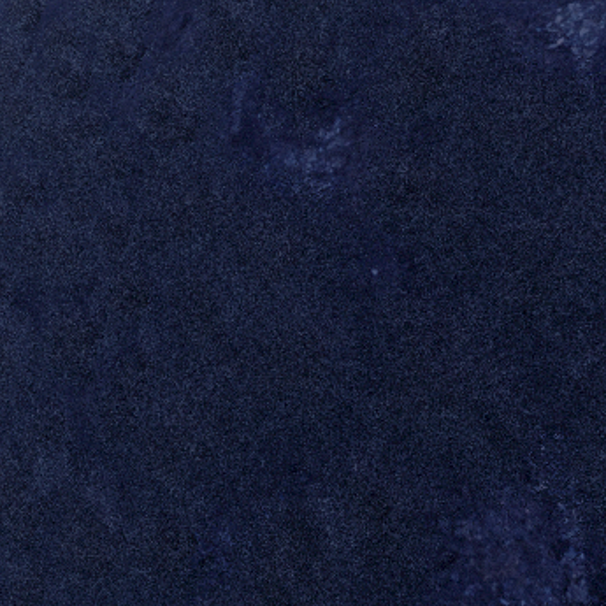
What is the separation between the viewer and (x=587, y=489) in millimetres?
3737

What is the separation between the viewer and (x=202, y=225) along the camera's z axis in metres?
5.44

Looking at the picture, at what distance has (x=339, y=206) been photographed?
459cm

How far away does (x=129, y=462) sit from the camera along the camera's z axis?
5.24 metres

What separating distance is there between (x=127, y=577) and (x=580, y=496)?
377 cm

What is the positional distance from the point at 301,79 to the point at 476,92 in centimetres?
177

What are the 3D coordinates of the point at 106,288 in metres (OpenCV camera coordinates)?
(-2.02, -0.18, 5.74)

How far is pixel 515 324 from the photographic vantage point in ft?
13.3

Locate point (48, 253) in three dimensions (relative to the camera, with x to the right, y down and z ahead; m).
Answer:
(-3.03, -0.62, 6.54)

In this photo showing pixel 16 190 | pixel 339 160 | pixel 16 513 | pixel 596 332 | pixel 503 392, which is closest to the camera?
pixel 596 332

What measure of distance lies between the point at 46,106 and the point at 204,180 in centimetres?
301

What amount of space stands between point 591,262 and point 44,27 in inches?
290

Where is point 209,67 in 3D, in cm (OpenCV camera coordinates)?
(-104, -262, 582)

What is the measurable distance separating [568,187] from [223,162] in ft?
11.0

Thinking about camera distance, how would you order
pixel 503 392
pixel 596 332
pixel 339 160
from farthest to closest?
pixel 339 160
pixel 503 392
pixel 596 332

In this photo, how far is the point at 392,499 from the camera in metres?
4.19

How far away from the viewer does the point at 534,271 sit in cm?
410

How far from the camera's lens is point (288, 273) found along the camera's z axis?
4.95 metres

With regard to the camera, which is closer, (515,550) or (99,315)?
(515,550)

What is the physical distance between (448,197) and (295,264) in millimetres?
1387

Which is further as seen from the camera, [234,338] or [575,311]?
[234,338]

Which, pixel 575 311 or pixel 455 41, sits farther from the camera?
pixel 455 41

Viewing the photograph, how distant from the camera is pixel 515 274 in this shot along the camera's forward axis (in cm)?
396
